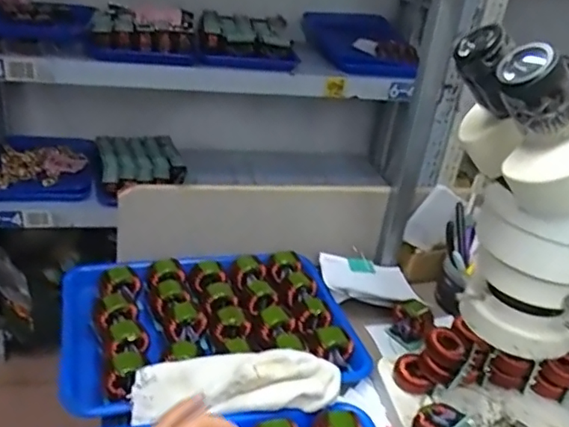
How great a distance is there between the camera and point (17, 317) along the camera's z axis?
5.072ft

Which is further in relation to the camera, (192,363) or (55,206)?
(55,206)

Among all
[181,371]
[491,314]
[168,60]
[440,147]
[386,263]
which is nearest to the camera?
[491,314]

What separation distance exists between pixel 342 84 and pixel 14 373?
1.249 m

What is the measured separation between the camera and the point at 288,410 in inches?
21.56

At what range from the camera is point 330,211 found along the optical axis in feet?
2.676

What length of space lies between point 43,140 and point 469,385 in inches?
54.90

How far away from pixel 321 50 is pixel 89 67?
72.6 centimetres

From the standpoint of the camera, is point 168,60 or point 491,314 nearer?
point 491,314

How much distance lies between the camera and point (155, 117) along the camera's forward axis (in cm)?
163.3

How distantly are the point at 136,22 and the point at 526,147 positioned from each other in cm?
115.6

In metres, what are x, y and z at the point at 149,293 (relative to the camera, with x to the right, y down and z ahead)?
(-0.168, 0.100, 0.695)

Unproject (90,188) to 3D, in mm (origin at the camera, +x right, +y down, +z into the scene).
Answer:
(-503, -66, 1446)

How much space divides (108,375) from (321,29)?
1.338 metres

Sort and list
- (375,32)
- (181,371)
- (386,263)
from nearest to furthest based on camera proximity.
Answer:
(181,371), (386,263), (375,32)

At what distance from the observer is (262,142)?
6.245 feet

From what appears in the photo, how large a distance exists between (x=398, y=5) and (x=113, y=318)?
153.4 centimetres

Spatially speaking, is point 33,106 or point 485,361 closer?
point 485,361

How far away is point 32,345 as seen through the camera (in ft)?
5.286

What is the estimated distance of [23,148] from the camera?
1578 millimetres

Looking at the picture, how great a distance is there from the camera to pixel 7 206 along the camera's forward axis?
140.5 centimetres

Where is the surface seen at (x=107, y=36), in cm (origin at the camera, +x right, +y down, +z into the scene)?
(-40.0, -40.0, 126.0)

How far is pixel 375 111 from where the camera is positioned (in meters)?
1.874
